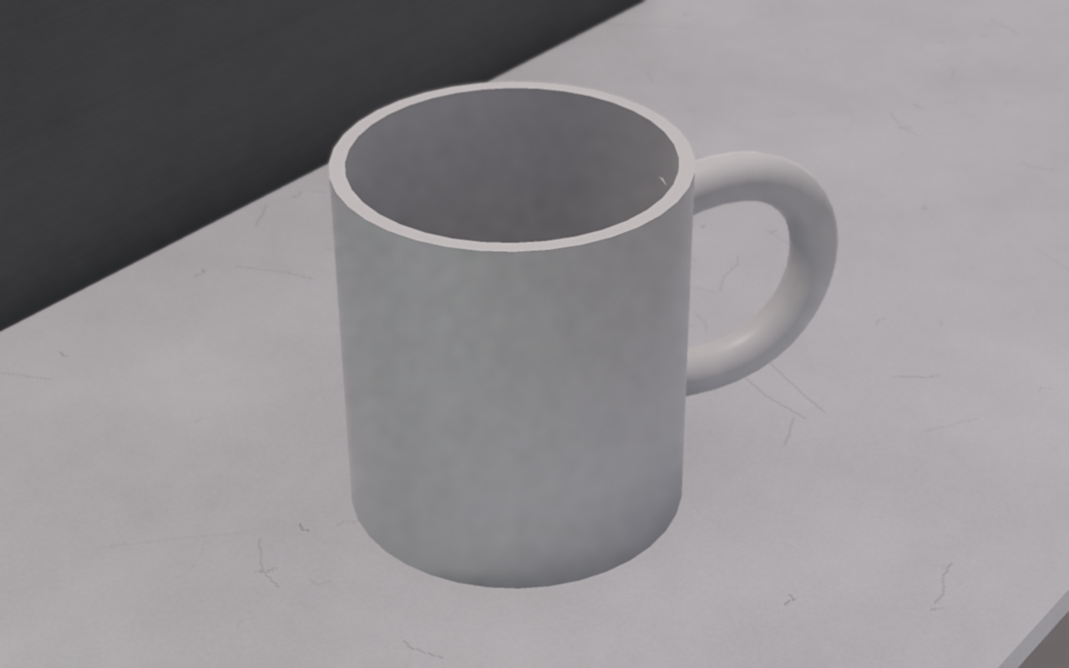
What's the front-to-back distance from pixel (340, 392) to pixel (1033, 204), relative to the camera? Measure in cm. Leave out the unit.
7.1
What's the front-to-back distance from the mug located at (539, 343) to pixel (297, 94), relative to the camera? Measure in cm. Leave out the unit.
16.1
What's the front-to-back distance from pixel (87, 503) to pixel (883, 194), relative to the camera? Measure in cm. Leave out the unit.
11.0
What's the front-to-back distance from pixel (447, 602) to pixel (119, 230), relative to the camera? Measure in cm. Leave out the unit.
10.2
how far apart the mug located at (539, 343) and pixel (340, 392)
Measure in cm. Leave out the unit.
9.9
What distance separates pixel (297, 94) from pixel (119, 230)? Measure in cm. Leave out the unit.
6.3
